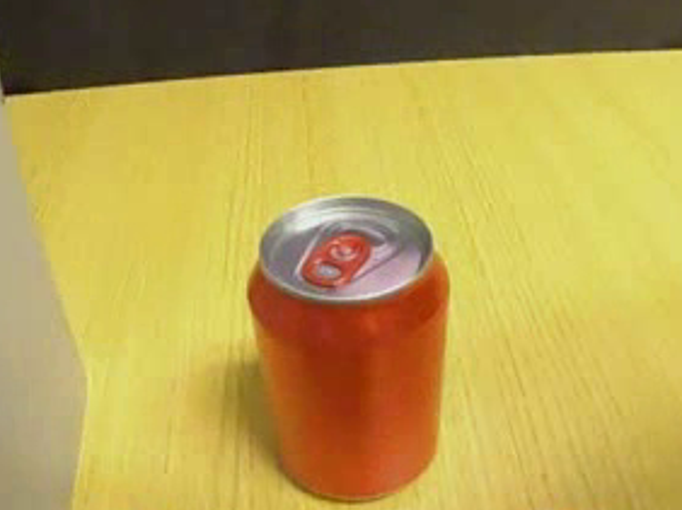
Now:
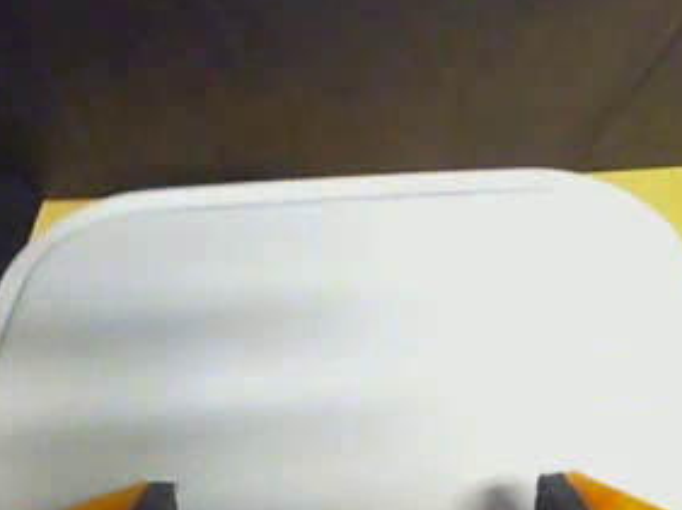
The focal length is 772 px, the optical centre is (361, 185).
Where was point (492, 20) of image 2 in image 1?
out of view
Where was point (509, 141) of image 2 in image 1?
[181, 17]
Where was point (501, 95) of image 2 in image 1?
out of view
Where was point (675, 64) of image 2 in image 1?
out of view
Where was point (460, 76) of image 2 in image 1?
out of view
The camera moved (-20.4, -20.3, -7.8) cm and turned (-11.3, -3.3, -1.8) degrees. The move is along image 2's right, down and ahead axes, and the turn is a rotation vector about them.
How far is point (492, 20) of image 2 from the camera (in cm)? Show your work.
Same point in image 1: out of view, so can't triangulate
Estimated depth: about 45.8 cm
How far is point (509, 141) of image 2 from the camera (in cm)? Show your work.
Same point in image 1: (181, 17)
Lens distortion: too large to triangulate
Estimated depth: about 57.8 cm
